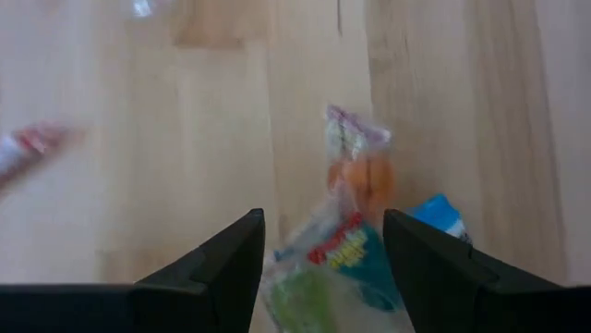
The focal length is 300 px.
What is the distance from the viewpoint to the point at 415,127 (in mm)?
131

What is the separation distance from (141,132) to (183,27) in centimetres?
5.2

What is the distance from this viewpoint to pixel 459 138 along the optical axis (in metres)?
0.131

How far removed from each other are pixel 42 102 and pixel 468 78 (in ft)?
0.647

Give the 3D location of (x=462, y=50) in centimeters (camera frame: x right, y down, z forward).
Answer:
(7.2, -5.2, 13.1)

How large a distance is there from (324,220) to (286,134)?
0.138 feet

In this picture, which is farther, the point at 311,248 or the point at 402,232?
the point at 311,248

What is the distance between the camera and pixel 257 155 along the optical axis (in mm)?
135

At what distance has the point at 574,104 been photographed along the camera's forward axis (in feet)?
0.419

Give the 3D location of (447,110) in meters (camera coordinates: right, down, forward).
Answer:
(0.066, -0.026, 0.131)

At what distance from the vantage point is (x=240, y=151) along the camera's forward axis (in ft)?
0.446

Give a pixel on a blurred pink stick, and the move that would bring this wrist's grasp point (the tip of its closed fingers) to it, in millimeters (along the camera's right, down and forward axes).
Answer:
[26,152], offset (-139, -27, 31)

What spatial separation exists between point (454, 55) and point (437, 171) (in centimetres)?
5.2

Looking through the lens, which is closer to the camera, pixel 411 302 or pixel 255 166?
pixel 411 302

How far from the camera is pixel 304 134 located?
0.134 metres

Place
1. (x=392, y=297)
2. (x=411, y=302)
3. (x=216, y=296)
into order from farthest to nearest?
(x=392, y=297)
(x=411, y=302)
(x=216, y=296)

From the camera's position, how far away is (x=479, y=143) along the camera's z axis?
130 mm

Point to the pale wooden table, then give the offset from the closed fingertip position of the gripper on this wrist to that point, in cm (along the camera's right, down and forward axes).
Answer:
[185, 147], offset (-6.2, -2.9, 2.8)

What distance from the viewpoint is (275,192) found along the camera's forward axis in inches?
5.31
